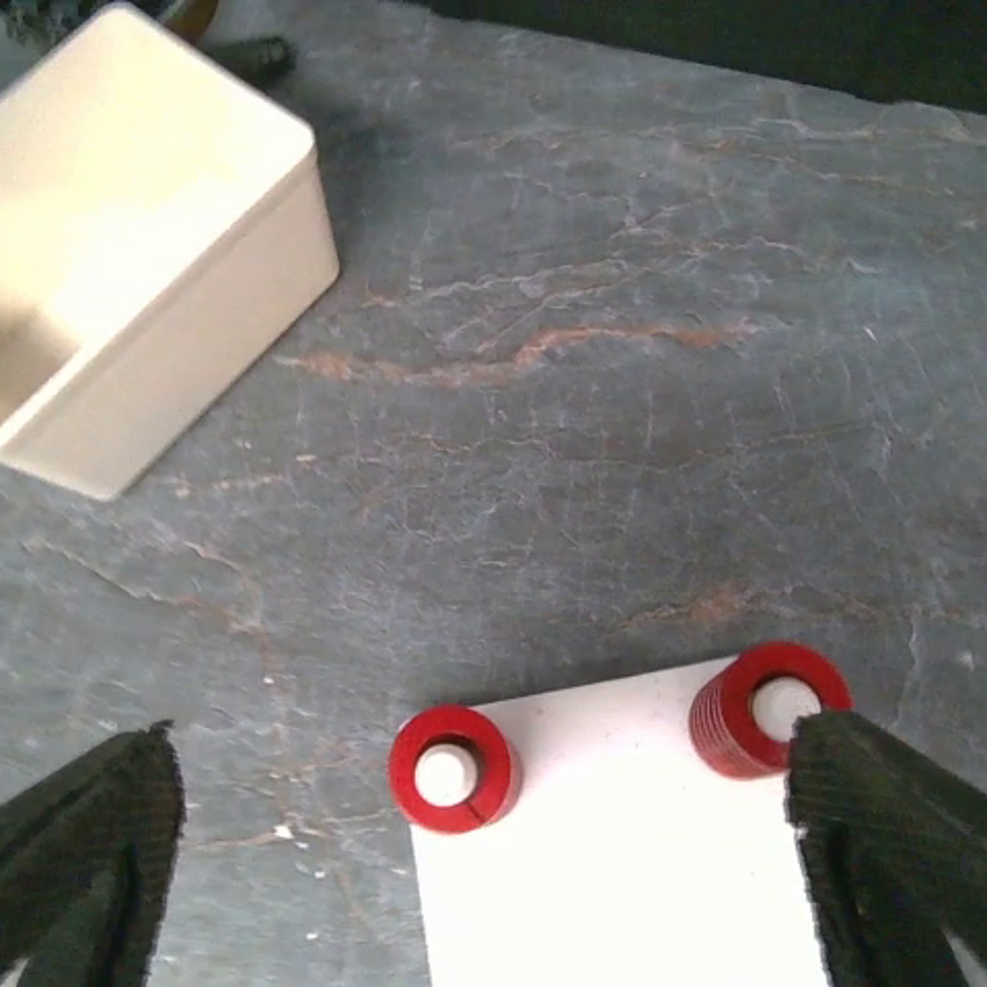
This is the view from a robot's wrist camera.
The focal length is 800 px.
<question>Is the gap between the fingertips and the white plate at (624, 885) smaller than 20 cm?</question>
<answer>yes</answer>
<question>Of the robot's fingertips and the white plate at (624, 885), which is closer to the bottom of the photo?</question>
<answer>the white plate at (624, 885)</answer>
